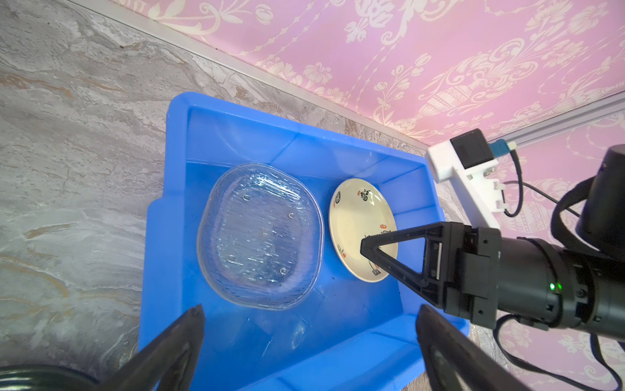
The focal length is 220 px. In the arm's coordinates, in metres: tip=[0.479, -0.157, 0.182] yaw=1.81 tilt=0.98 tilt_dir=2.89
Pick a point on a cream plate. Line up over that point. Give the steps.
Cream plate: pixel (355, 217)
Where the gripper would land: (223, 300)
Offset right in the picture ~ 0.203 m
Offset up in the picture ~ 0.104 m
Picture right, in the arm's axes = (cos(yaw), sin(yaw)) = (cos(1.81), sin(1.81)) = (-0.237, 0.972)
Picture up, in the arm's axes = (-sin(yaw), cos(yaw)) = (-0.972, -0.237)
Move = offset right * picture right + offset up * picture up = 0.203 * (-0.237, 0.972) + 0.104 * (-0.972, -0.237) = (-0.149, 0.173) m
Target = tip + move = (0.479, -0.157) + (-0.149, 0.173) = (0.330, 0.016) m
Length of the move = sqrt((-0.149)**2 + 0.173**2) = 0.228 m
Already lined up (within 0.02 m)? 0.228 >= 0.02, so no
